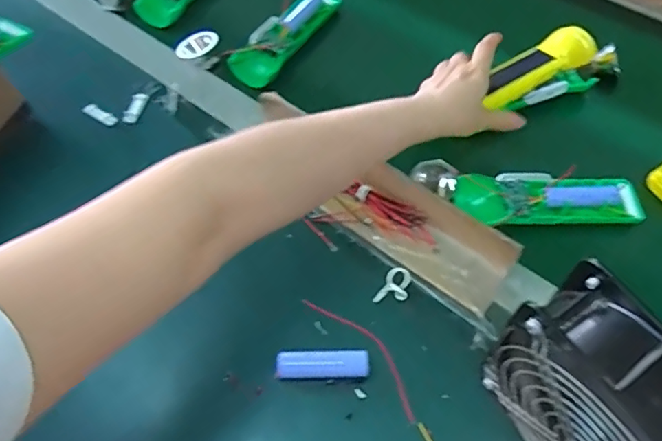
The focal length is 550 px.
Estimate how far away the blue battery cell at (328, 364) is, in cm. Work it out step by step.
Opposite edges: (275, 365), (369, 364)
Actual size ≈ 6.9 cm
Apparent size = √((369 - 275)² + (365 - 364)²) = 94 px
Depth = focal length × actual size / apparent size = 550 × 6.9 / 94 = 40.4 cm
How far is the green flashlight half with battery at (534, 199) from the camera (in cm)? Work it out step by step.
Opposite edges: (449, 199), (639, 201)
Actual size ≈ 17.0 cm
Apparent size = √((639 - 449)² + (201 - 199)²) = 190 px
Depth = focal length × actual size / apparent size = 550 × 17.0 / 190 = 49.2 cm
